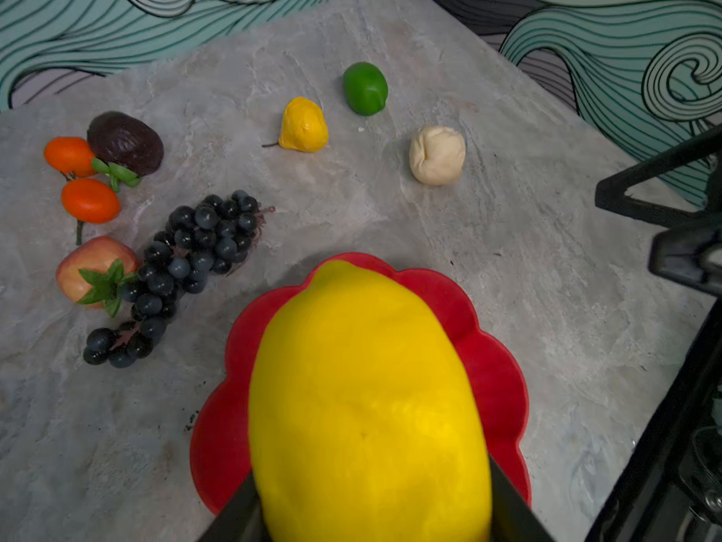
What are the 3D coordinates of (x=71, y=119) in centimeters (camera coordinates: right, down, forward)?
(-34.4, -16.9, 37.9)

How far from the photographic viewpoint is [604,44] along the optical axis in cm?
46.9

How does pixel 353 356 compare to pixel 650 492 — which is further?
pixel 650 492

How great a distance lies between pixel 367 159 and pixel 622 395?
1.244ft

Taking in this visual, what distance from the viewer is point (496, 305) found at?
1.082 ft

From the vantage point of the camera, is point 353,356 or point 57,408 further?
point 57,408

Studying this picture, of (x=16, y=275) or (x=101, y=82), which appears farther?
(x=101, y=82)

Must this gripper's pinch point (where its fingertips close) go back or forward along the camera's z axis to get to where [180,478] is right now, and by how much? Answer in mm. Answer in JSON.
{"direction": "forward", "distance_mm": 151}

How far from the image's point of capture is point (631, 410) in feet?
0.970

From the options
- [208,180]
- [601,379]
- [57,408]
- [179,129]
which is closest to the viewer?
[57,408]

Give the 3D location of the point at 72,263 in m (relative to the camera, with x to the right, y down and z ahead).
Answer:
(-0.230, -0.005, 0.252)

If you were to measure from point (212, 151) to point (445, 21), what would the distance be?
0.463m

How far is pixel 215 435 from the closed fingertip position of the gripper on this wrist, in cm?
17.5

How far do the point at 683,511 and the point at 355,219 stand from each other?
411 mm

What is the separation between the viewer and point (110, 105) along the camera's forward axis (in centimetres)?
39.4

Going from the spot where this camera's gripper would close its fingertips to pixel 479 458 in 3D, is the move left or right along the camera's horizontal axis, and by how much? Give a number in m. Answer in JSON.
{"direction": "right", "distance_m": 0.023}

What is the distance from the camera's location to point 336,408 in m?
0.062

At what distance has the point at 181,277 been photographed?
0.884ft

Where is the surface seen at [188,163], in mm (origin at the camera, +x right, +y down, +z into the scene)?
(-202, -118, 369)

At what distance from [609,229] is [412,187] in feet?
0.873

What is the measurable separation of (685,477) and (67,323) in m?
0.581

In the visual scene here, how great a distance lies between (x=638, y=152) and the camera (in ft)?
1.634

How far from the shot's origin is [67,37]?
15.42 inches

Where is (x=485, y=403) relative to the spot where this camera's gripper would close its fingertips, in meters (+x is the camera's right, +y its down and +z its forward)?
(0.107, 0.055, 0.167)

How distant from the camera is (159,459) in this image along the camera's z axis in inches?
9.75

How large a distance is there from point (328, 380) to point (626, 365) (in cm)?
39.3

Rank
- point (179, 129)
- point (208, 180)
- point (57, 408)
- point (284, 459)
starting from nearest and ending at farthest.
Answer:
point (284, 459)
point (57, 408)
point (208, 180)
point (179, 129)
